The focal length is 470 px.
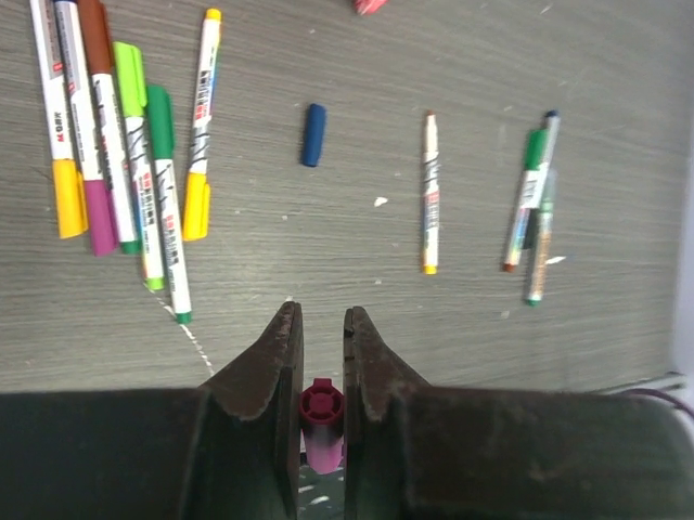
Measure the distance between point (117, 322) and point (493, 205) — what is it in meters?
0.328

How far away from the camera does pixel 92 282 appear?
26.0 centimetres

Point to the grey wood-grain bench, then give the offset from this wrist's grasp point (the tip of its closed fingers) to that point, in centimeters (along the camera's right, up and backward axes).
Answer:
[573,65], offset (23.8, 21.7, -33.5)

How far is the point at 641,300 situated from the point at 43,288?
2.087 feet

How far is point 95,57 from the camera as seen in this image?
9.60 inches

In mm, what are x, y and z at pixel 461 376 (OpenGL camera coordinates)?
(104, -106, -429)

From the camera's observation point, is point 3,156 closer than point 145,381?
Yes

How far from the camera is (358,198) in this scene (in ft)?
1.160

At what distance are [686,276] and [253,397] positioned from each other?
75.1 cm

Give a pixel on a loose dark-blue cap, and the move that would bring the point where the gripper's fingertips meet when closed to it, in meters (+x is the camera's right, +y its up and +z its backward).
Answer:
(312, 134), offset (-0.015, 0.105, -0.172)

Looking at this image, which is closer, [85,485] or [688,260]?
[85,485]

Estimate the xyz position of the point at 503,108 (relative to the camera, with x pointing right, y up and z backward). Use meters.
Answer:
(0.142, 0.138, -0.432)

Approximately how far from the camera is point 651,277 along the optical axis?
0.603 m

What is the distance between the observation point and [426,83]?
15.03 inches

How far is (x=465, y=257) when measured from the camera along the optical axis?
42.0 centimetres

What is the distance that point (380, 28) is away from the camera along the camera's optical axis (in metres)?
0.353

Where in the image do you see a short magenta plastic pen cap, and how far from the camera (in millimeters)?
[321,410], 109 millimeters

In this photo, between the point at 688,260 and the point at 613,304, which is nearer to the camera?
the point at 613,304

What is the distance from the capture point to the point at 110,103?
249 mm

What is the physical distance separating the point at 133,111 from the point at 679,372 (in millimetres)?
751
